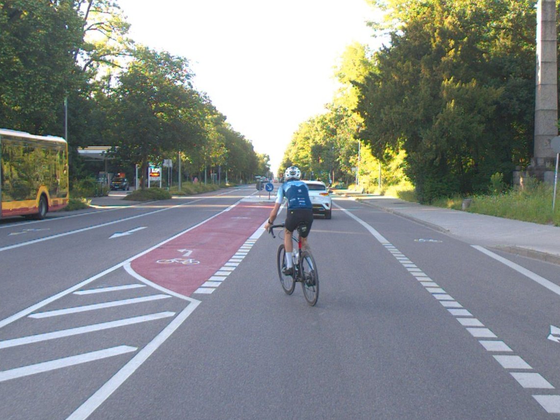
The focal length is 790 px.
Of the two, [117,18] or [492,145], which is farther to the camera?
[117,18]

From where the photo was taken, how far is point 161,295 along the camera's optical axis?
1066cm

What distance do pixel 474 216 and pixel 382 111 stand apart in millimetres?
12641

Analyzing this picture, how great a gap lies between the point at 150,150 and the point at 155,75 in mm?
5918

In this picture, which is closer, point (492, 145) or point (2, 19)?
point (2, 19)

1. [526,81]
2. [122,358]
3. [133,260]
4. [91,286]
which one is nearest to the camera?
[122,358]

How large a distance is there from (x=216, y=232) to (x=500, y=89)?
1079 inches

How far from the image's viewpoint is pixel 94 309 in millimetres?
9517

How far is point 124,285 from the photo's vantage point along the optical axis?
1155 cm

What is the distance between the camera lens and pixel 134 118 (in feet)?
195

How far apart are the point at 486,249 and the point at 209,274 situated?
8.72 meters

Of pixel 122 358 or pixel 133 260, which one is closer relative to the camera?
pixel 122 358

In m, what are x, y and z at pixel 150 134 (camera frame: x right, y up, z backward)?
(-9.41, 5.24, -58.52)

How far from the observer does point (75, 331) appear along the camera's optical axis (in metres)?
8.19

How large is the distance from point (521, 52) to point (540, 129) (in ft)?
22.0

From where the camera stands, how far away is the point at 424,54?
47893 millimetres

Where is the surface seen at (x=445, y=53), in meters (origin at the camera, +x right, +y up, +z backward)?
(9.92, 8.91, -46.69)

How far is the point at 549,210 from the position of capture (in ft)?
93.2

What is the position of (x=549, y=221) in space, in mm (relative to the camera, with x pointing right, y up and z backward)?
(9637, -405, -27795)

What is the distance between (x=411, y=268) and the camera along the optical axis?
14.6 metres

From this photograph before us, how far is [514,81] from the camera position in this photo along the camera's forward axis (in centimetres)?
4535

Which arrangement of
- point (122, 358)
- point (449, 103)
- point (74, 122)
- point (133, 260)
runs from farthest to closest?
point (74, 122)
point (449, 103)
point (133, 260)
point (122, 358)

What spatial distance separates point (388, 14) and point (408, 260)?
1726 inches
